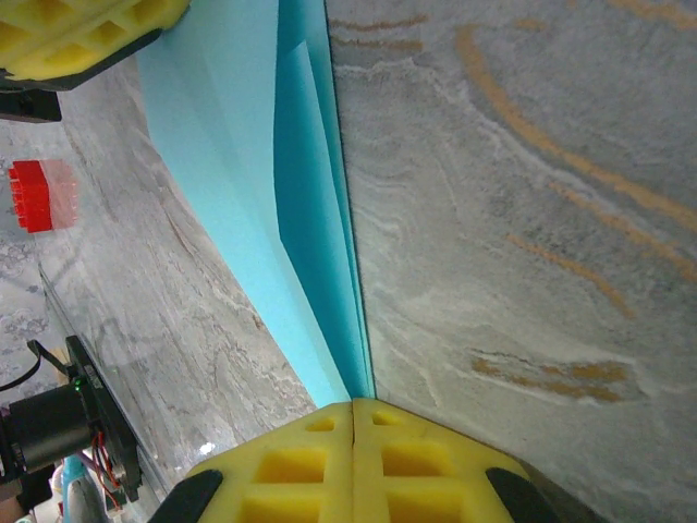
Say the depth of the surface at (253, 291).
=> It's 12.2 cm away.
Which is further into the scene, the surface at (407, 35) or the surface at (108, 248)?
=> My answer is the surface at (108, 248).
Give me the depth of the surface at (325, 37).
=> Close to 7.8 cm.
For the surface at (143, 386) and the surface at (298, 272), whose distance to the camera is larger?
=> The surface at (143, 386), I'd say.
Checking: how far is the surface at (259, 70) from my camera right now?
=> Its depth is about 9.3 cm.
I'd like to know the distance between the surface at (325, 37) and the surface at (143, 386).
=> Roughly 25.2 cm in a straight line.
